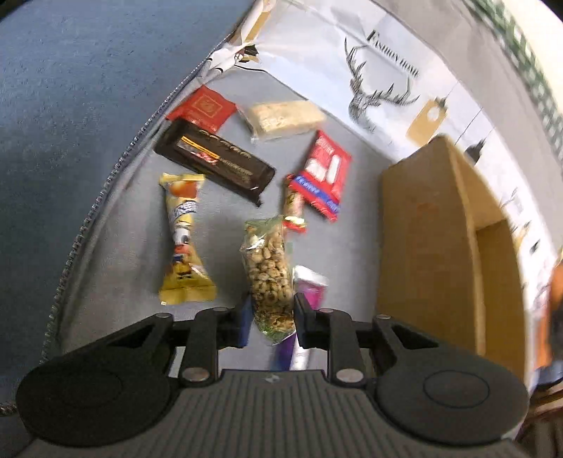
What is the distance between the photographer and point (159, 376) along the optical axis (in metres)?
0.056

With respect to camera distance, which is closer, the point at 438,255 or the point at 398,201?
the point at 438,255

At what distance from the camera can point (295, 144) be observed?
0.317 metres

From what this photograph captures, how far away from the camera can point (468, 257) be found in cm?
20.3

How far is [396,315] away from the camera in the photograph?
0.869 feet

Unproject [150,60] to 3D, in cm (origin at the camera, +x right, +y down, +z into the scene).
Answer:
(-7.8, -11.1, 12.4)

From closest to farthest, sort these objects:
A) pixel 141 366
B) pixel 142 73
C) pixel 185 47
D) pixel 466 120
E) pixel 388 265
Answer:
pixel 141 366, pixel 142 73, pixel 185 47, pixel 388 265, pixel 466 120

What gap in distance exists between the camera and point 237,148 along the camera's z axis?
254 mm

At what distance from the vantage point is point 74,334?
5.16 inches

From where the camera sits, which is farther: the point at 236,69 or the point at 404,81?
the point at 404,81

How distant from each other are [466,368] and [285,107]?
0.314m

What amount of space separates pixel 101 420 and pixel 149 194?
0.634ft

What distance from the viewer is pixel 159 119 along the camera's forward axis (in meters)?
0.231

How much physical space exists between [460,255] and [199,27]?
12.83 inches

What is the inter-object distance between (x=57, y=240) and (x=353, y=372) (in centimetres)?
14.8

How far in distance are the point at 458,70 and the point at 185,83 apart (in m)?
0.549

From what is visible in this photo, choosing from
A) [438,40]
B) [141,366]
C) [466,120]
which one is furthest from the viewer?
[466,120]

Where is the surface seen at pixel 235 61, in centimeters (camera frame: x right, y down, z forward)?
(-5.8, -26.3, 33.0)

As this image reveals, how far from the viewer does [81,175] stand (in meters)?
0.112

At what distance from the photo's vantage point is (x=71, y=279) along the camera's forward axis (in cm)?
13.7

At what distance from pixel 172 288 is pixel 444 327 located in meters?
0.240

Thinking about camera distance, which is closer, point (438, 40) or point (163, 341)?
point (163, 341)

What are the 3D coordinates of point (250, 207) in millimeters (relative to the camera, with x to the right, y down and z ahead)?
(-23, -27, 253)
